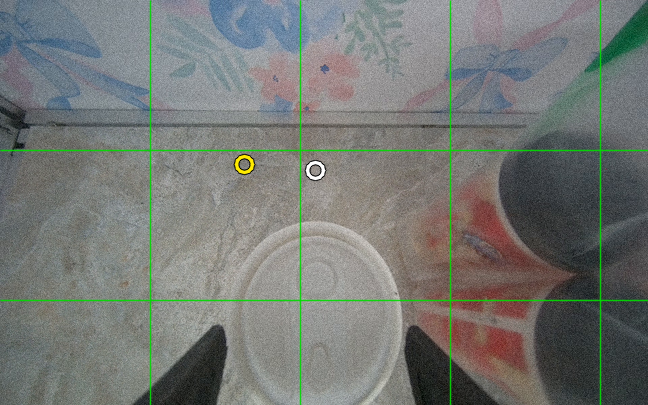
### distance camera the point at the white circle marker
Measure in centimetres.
31.8 centimetres

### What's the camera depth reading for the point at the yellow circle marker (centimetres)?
31.1 centimetres

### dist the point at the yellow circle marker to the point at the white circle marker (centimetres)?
9.7 centimetres

